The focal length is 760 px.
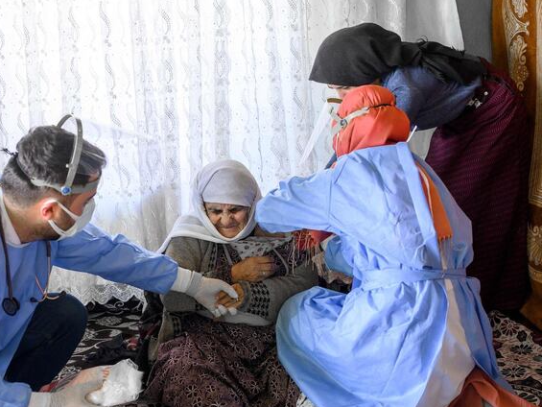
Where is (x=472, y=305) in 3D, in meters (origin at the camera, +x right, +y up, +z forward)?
(0.54, -0.27, 2.07)

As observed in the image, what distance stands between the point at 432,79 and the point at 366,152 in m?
0.66

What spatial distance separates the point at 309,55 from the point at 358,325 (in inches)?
52.9

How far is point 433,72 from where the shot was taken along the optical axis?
255cm

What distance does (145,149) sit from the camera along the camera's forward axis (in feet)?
9.59

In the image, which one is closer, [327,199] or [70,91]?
[327,199]

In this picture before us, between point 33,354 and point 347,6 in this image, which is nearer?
point 33,354

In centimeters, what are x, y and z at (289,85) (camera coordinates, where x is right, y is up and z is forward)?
(7, 46, 301)

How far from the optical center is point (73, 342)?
208cm

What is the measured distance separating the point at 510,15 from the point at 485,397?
5.34 feet

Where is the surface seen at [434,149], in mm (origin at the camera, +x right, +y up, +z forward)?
(598, 199, 2839)

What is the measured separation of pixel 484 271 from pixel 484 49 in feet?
3.32

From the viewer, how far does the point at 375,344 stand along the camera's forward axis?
1.96 meters

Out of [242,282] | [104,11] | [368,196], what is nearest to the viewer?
[368,196]

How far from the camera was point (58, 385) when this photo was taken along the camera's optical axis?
73.9 inches

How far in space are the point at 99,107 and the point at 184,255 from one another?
854 millimetres

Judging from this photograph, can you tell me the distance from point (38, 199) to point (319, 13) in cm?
163

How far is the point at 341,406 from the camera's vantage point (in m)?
1.99

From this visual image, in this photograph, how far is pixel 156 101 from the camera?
292 centimetres

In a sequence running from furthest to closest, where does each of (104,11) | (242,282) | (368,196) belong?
(104,11) > (242,282) > (368,196)

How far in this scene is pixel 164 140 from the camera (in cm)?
295

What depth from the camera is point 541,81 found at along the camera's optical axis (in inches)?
110
